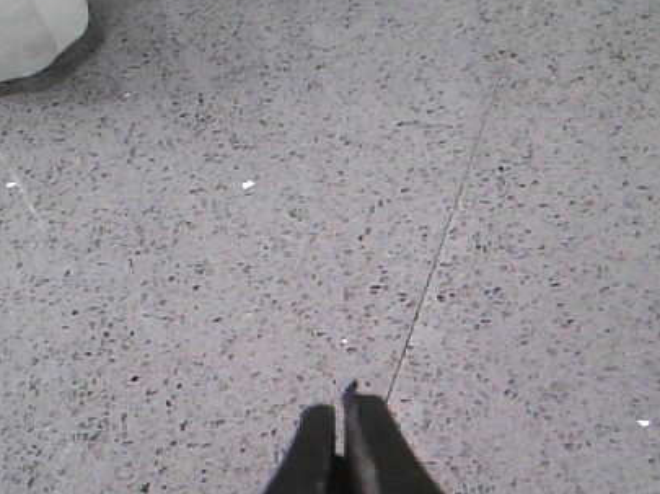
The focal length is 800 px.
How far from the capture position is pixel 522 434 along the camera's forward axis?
221mm

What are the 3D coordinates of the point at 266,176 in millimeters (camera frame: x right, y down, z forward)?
(-24, -26, 298)

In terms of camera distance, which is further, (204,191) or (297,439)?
(204,191)

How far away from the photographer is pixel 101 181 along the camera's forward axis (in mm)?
309

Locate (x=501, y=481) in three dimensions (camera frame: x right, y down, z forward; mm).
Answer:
(46, 63, 214)

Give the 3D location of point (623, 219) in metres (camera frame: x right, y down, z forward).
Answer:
(0.096, -0.009, 0.261)

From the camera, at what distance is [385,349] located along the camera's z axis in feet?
0.80

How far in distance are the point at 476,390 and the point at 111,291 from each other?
0.13 metres

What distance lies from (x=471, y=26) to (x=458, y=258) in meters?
0.12

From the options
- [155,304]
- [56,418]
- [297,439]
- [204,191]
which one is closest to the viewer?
[297,439]

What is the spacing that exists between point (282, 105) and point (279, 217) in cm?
5.9

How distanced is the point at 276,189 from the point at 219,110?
0.05 metres

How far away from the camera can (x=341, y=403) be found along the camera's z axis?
23.4 cm

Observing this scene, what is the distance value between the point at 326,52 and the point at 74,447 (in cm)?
18.7

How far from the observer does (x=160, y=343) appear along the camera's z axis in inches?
10.17

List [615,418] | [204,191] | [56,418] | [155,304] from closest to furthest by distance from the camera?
1. [615,418]
2. [56,418]
3. [155,304]
4. [204,191]

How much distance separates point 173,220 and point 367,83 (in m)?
0.10

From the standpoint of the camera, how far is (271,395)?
240 mm

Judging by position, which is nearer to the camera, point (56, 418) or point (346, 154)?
point (56, 418)

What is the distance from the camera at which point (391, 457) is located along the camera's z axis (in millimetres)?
95

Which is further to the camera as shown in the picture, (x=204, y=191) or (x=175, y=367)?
(x=204, y=191)

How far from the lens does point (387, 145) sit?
298 millimetres

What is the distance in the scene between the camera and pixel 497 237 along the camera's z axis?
0.866 feet
